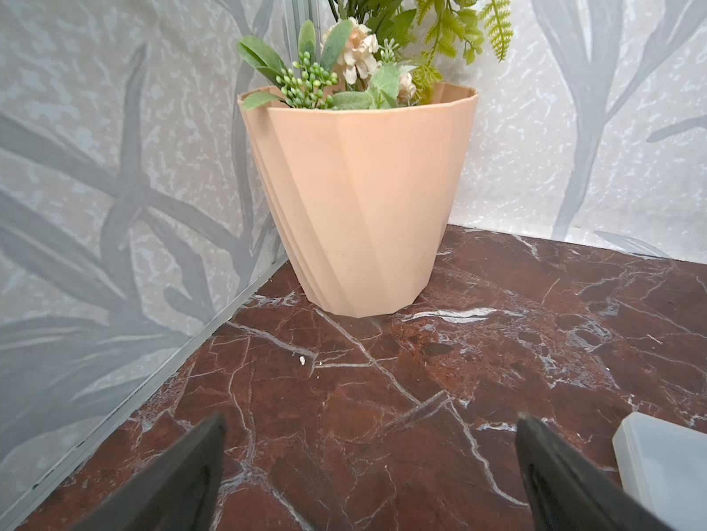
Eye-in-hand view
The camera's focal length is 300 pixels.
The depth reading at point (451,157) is 0.221 meters.
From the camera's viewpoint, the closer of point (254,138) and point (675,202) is point (254,138).
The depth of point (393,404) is 0.228 meters.
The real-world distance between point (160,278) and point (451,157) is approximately 0.300 meters.
